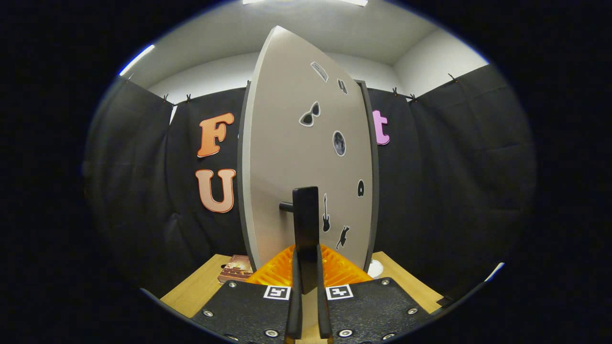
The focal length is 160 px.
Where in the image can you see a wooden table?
[200,286]

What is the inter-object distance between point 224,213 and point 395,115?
138.7 cm

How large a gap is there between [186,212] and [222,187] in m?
0.30

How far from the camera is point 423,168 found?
87.9cm

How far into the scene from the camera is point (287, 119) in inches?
6.33

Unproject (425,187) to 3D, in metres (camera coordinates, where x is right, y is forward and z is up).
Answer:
(0.850, 0.859, -0.097)

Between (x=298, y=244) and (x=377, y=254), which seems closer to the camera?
(x=298, y=244)

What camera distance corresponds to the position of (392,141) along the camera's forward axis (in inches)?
35.36

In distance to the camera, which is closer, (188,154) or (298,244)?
(298,244)

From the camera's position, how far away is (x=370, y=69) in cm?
118.6

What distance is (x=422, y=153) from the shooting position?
89.1cm

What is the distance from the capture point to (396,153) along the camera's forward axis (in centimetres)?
89.7

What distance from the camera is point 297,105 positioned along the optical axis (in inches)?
6.77

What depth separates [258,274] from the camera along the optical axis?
80 mm

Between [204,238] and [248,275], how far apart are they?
527mm

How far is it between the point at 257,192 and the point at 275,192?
0.063 feet

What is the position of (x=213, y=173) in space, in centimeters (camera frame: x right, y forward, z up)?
(-56.6, 81.1, 1.3)

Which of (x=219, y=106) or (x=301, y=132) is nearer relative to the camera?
(x=301, y=132)
